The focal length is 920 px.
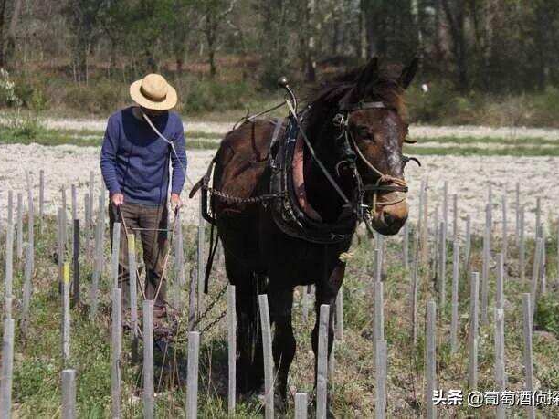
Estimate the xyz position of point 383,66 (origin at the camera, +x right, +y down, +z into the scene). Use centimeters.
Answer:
(59, -82, 529)

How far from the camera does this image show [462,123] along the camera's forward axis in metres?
29.8

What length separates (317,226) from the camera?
510 cm

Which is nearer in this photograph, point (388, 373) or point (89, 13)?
point (388, 373)

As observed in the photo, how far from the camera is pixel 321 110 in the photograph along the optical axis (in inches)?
205

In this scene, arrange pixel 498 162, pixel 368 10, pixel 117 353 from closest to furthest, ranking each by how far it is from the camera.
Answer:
pixel 117 353 → pixel 498 162 → pixel 368 10

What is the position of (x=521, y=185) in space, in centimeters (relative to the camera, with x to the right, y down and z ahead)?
(342, -34, 1303)

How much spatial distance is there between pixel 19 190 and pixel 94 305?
4933mm

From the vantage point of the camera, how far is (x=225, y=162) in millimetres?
6667

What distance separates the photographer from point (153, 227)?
673 centimetres

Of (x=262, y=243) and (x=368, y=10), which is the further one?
(x=368, y=10)

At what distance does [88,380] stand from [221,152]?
2.12 m

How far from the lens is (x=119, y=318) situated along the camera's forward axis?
471cm

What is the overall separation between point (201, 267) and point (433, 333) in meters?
2.57

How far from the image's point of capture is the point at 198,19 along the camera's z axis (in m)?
37.6

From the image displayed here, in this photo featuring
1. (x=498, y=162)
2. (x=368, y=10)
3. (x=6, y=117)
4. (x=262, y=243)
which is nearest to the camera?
(x=262, y=243)

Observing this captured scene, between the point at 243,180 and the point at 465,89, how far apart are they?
31.0 m

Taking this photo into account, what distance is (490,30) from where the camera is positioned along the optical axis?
38.4m

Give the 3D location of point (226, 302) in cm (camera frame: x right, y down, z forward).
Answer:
(-44, 77, 763)

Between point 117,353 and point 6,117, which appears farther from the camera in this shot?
point 6,117

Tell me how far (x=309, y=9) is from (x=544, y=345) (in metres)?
32.9

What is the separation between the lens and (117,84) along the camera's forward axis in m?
30.1

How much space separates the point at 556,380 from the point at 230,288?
2.92 metres
